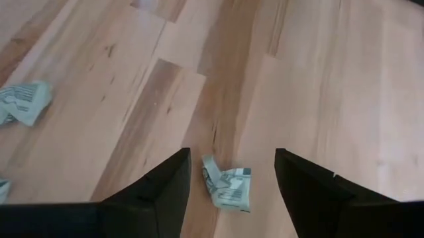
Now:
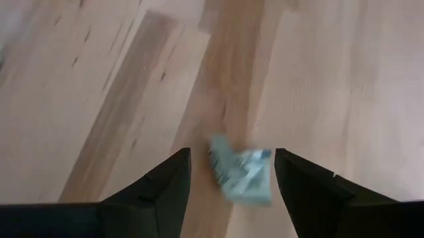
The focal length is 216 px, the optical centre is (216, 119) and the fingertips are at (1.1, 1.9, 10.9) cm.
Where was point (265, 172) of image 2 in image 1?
[245, 185]
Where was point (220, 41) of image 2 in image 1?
[213, 82]
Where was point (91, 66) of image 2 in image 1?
[115, 102]
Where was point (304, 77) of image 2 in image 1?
[281, 109]
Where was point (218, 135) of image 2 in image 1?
[210, 155]
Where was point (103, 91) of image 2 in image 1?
[122, 122]
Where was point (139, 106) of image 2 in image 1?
[150, 133]
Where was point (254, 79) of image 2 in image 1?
[240, 111]
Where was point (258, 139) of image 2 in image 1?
[241, 160]
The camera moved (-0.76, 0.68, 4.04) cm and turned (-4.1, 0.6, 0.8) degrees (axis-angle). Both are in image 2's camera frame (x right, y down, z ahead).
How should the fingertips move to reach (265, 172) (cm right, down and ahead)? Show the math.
In image 1: (245, 185)
Lens distortion: small
Corrected for the turn = (245, 185) rotated by (4.1, -0.6, -0.8) degrees = (243, 168)
Parallax in x = 243 - 265 = -22 px
Pixels from centre = 243 - 216 = 27 px
Depth = (focal length * move right - pixels from centre * move ahead) / parallax = (216 * (-0.76) - 27 * 4.04) / (-22) = (-164.16 - 109.08) / (-22) = -273.24 / (-22) = 12.4 cm
Right of the camera = (x - centre x) * depth / focal length = (265 - 216) * 12.4 / 216 = 2.8 cm
Down from the camera = (y - centre y) * depth / focal length = (172 - 119) * 12.4 / 216 = 3.0 cm
From the fingertips = (right, down, depth) - fingertips = (2.8, 3.0, 12.4) - (1.1, 1.9, 10.9) = (1.7, 1.1, 1.5) cm
If I closed now, would that point be between the fingertips? maybe
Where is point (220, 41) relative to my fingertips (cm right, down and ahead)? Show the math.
In image 1: (213, 82)
Lens distortion: small
Corrected for the turn = (213, 82) rotated by (4.1, -0.6, -0.8) degrees = (210, 66)
Parallax in y = 66 - 41 = 25 px
Pixels from centre = 66 - 119 = -53 px
Depth = (focal length * move down - pixels from centre * move ahead) / parallax = (216 * 0.68 - (-53) * 4.04) / 25 = (146.88 - (-214.12)) / 25 = 361 / 25 = 14.4 cm
Right of the camera = (x - centre x) * depth / focal length = (220 - 216) * 14.4 / 216 = 0.3 cm
Down from the camera = (y - centre y) * depth / focal length = (41 - 119) * 14.4 / 216 = -5.2 cm
From the fingertips = (right, down, depth) - fingertips = (0.3, -5.2, 14.4) - (1.1, 1.9, 10.9) = (-0.8, -7.1, 3.5) cm
If I closed now, would that point be between the fingertips? no
